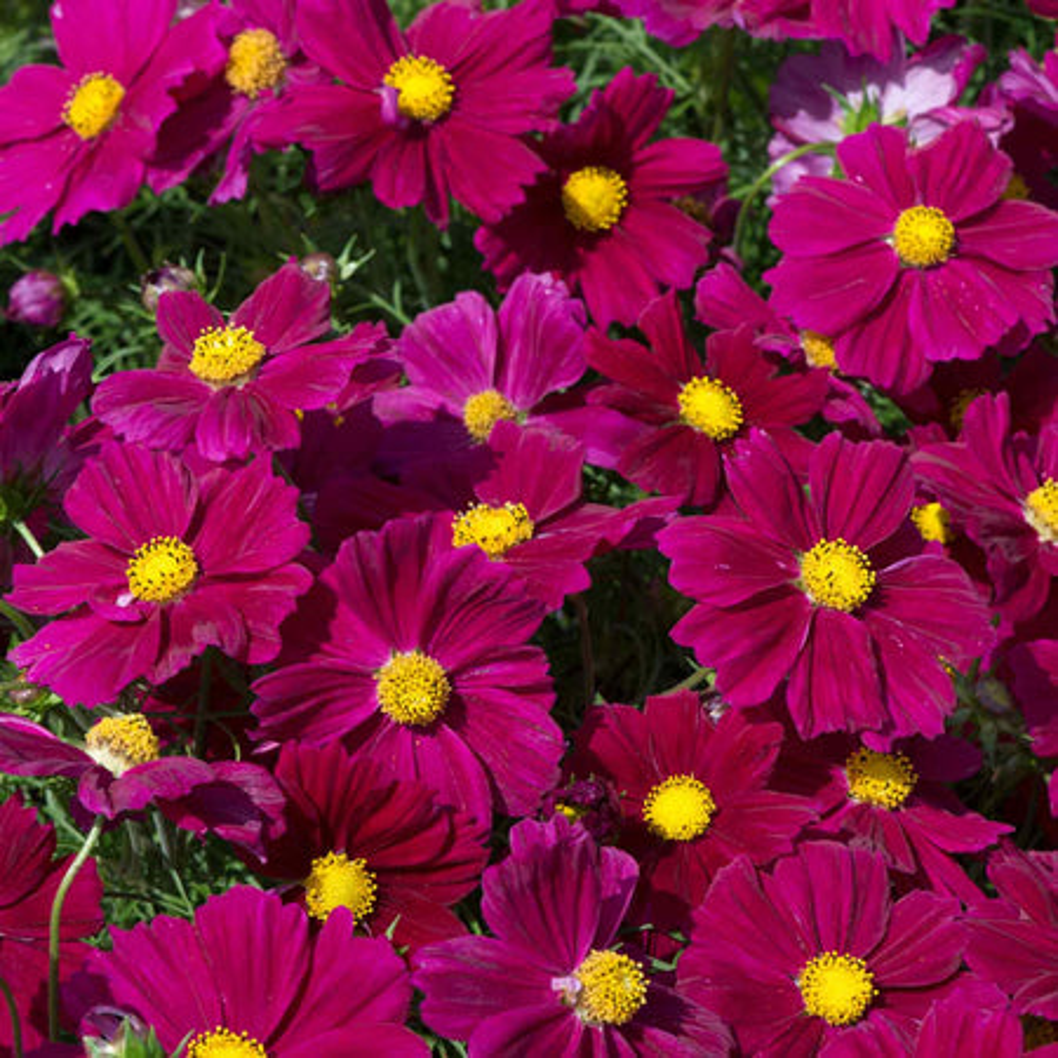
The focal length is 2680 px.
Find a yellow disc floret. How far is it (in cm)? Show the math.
Pixel: (492, 527)
Edges: (452, 532), (532, 525)
Span in pixels = sqrt((532 - 452)**2 + (532 - 525)**2) = 80 px
Physical span ~ 1.7 cm
Distance = focal length * physical span / span in pixels = 2680 * 1.7 / 80 = 57.0 cm
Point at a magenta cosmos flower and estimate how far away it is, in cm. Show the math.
Pixel: (826, 593)
Edges: (727, 476), (951, 708)
Span in pixels = sqrt((951 - 727)**2 + (708 - 476)**2) = 322 px
Physical span ~ 6.8 cm
Distance = focal length * physical span / span in pixels = 2680 * 6.8 / 322 = 56.6 cm
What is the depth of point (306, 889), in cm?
53.4
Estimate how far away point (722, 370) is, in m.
0.620
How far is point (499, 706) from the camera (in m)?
0.548
